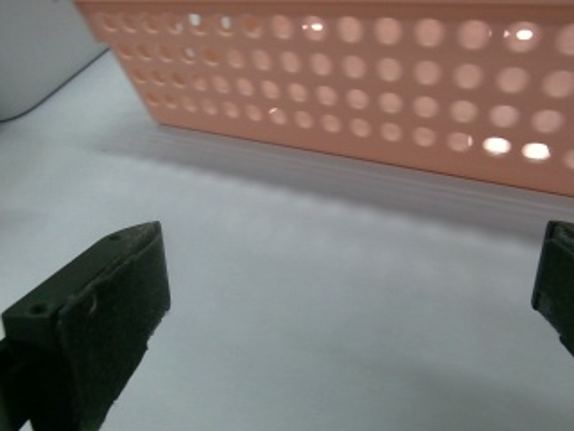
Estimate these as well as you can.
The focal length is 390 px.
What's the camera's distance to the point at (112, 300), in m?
roughly 0.07 m

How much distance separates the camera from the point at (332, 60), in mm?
roughly 160 mm

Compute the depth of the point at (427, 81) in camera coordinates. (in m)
roughly 0.15 m

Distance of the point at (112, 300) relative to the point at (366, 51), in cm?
roughly 13 cm

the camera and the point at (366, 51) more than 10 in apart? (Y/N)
N

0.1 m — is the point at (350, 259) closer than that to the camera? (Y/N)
N

